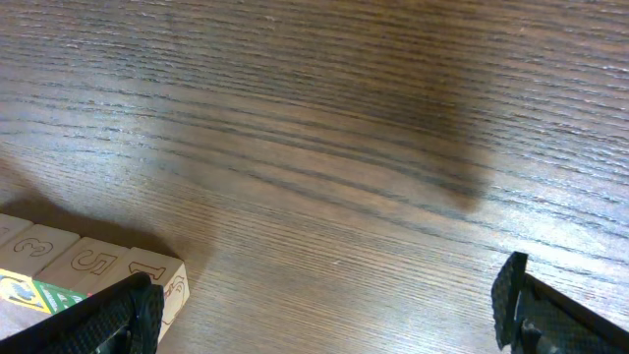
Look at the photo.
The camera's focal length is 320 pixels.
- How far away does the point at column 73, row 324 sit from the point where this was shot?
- roughly 6.1 centimetres
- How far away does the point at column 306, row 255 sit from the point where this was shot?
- roughly 14.0 centimetres
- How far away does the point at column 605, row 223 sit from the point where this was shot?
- roughly 10.1 centimetres
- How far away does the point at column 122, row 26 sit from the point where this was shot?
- roughly 10.4 centimetres
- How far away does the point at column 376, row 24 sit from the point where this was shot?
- roughly 8.7 centimetres
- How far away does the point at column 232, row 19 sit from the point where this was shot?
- roughly 9.5 centimetres
